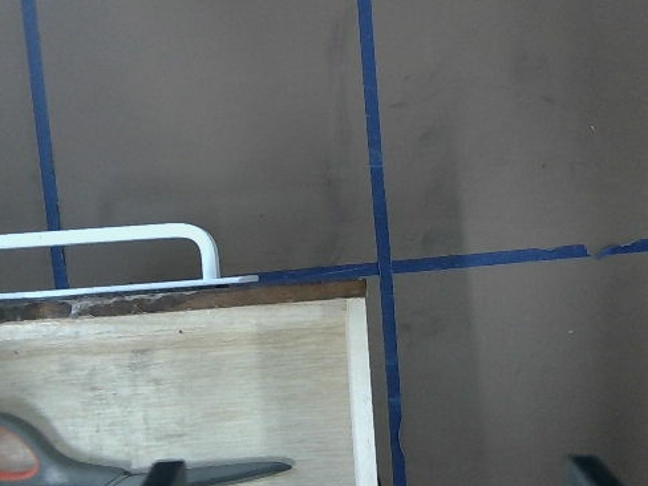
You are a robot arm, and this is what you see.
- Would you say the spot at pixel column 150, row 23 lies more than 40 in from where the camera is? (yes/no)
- No.
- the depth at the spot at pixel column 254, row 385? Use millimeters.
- 357 mm.
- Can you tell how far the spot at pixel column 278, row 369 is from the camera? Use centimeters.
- 35.7 cm.
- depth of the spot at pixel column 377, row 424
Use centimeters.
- 47.9 cm.
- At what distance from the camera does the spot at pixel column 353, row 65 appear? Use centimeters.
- 45.2 cm.
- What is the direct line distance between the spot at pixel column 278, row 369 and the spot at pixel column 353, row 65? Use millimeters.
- 231 mm.
